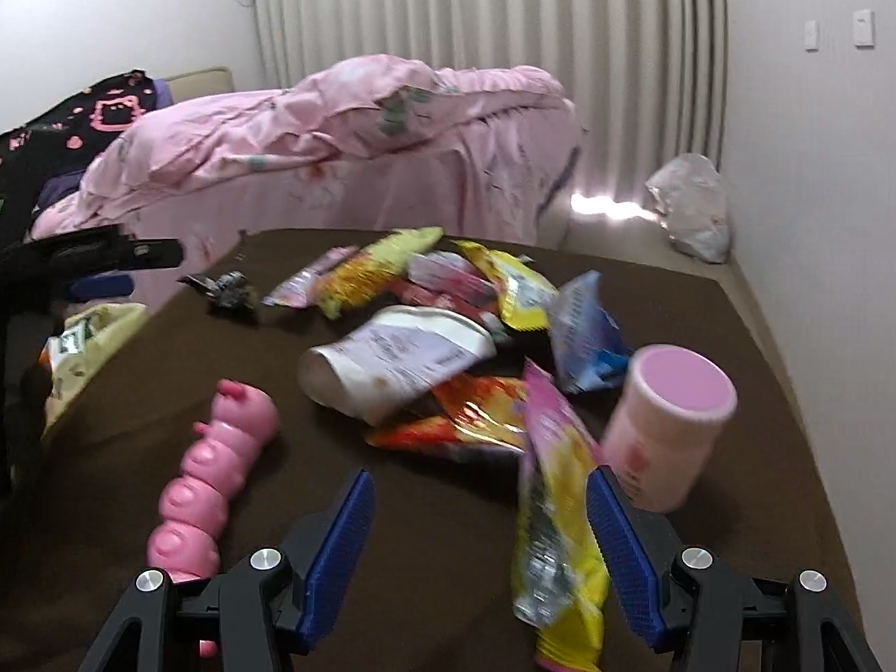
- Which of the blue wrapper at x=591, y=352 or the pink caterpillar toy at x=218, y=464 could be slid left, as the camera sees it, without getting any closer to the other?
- the pink caterpillar toy
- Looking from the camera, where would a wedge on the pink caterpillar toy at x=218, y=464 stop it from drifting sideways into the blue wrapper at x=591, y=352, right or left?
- right
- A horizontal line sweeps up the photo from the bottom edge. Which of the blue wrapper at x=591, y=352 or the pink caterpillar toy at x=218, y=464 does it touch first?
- the pink caterpillar toy
